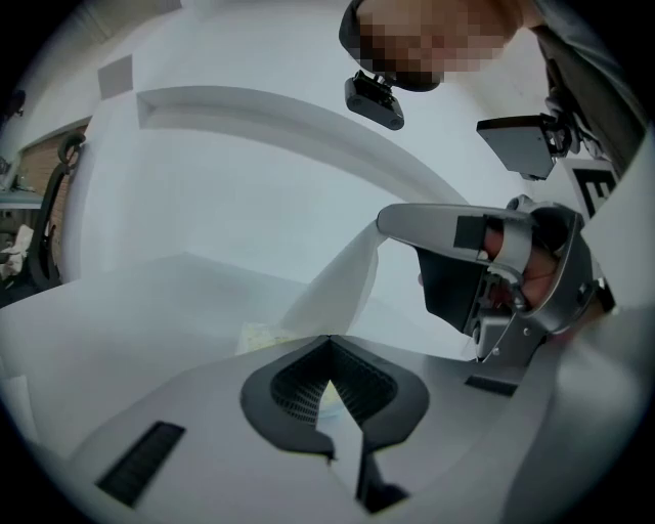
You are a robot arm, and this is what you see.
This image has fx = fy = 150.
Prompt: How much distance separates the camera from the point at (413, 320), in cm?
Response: roughly 101.3 cm

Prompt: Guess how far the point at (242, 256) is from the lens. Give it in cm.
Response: roughly 65.8 cm

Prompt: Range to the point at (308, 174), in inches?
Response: roughly 26.4 in

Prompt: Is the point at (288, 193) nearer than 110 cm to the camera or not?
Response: yes

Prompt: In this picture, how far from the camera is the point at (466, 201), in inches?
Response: roughly 29.8 in

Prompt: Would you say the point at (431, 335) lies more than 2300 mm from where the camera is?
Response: no

